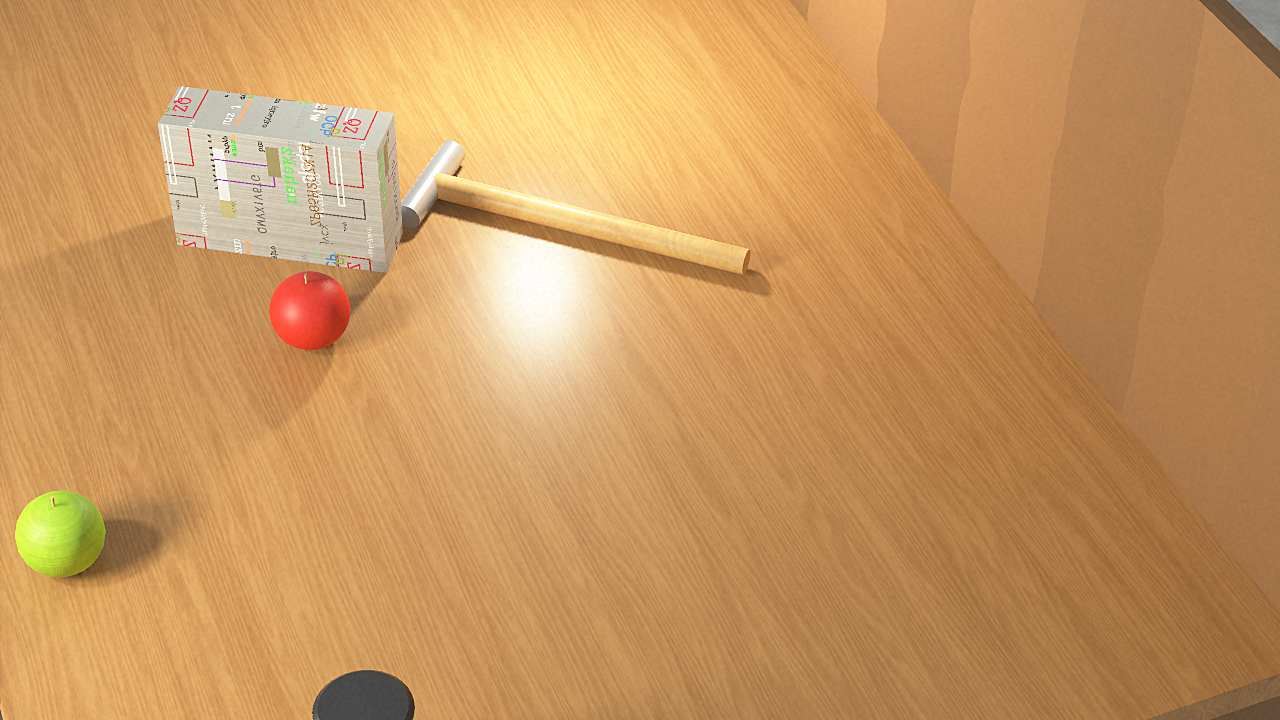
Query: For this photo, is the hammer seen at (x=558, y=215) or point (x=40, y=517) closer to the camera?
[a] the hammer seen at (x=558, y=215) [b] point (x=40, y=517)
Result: b
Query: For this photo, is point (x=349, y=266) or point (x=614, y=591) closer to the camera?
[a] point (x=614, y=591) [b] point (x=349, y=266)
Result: a
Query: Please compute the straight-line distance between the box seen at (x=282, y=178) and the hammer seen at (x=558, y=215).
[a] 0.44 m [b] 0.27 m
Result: b
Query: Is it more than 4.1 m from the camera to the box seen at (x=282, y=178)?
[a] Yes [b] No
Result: b
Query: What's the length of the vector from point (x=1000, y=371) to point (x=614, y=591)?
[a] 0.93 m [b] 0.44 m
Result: b
